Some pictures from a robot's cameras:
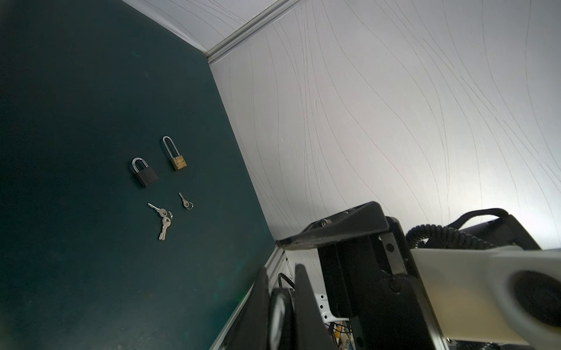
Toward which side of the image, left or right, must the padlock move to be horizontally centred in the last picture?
right
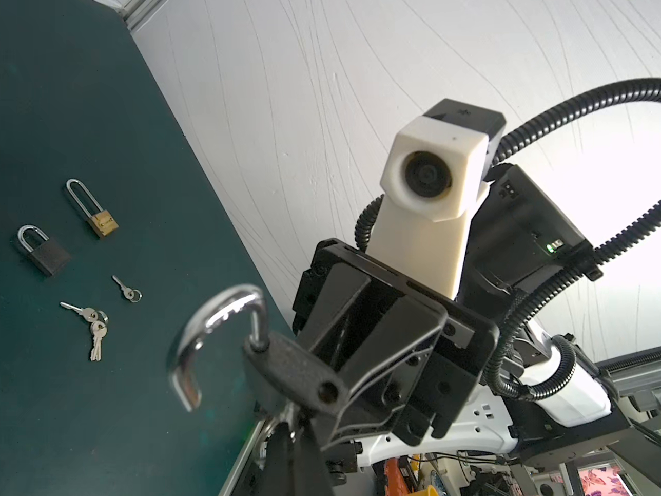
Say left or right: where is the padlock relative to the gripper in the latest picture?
left
